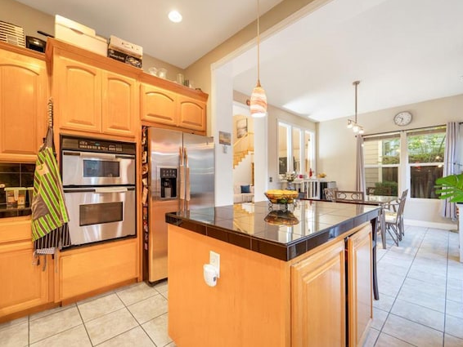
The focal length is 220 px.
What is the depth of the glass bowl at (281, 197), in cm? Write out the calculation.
Endpoints: (265, 195), (298, 195)
Real size ≈ 24.6 cm
Size in the image = 298 - 265 = 33 px
Distance = focal length * real size / size in the image = 220 * 24.6 / 33 = 164.0 cm
